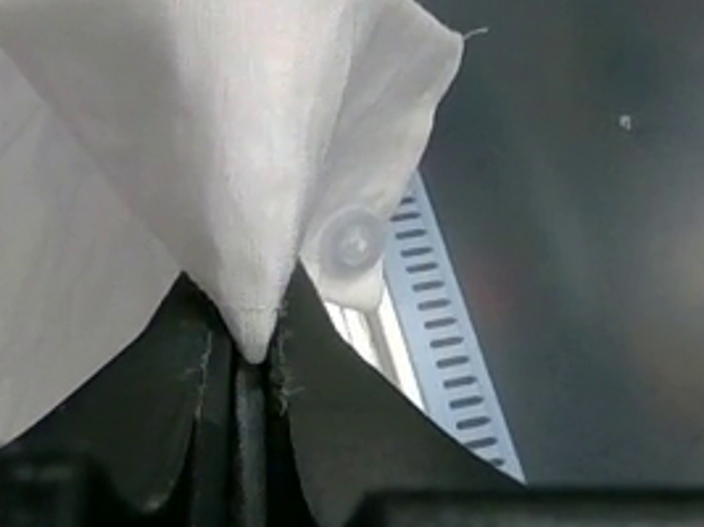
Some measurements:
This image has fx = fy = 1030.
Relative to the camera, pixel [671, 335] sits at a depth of 60.0 centimetres.
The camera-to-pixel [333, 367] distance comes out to 10.1 centimetres.
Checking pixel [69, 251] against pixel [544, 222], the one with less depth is pixel [69, 251].
